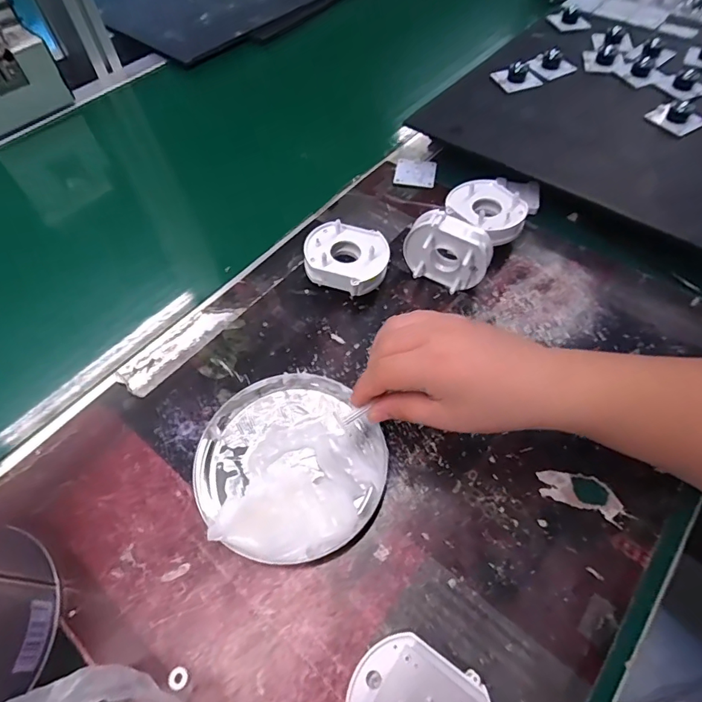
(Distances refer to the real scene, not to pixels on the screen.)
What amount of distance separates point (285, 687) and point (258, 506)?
0.10m

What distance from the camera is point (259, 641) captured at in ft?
0.86

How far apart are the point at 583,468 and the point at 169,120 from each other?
765 millimetres

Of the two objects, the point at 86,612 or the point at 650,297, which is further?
the point at 650,297

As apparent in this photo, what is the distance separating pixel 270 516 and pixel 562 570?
182mm

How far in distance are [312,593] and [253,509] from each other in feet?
0.20

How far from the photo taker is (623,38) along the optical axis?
0.56 metres

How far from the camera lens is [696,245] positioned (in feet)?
1.23

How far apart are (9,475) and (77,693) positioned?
180mm

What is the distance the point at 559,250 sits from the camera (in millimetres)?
426

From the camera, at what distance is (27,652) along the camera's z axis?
0.802 ft

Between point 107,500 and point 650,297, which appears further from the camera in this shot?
point 650,297

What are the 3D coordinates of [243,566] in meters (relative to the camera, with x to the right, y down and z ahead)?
(-0.067, 0.135, 0.282)

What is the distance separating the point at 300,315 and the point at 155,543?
0.659ft

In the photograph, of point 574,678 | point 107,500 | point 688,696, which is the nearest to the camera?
point 574,678

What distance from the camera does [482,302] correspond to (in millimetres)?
391

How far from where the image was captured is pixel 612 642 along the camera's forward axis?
0.26 m

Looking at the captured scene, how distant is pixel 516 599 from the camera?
26.9 cm

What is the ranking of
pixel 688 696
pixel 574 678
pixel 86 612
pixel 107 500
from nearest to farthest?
pixel 574 678
pixel 86 612
pixel 107 500
pixel 688 696

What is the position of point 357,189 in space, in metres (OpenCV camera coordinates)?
(0.007, -0.169, 0.475)

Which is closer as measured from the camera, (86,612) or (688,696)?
(86,612)

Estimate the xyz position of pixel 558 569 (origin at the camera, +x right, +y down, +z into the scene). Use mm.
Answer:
(127, 134, 276)

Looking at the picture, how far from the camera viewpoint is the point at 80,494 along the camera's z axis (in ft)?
1.02
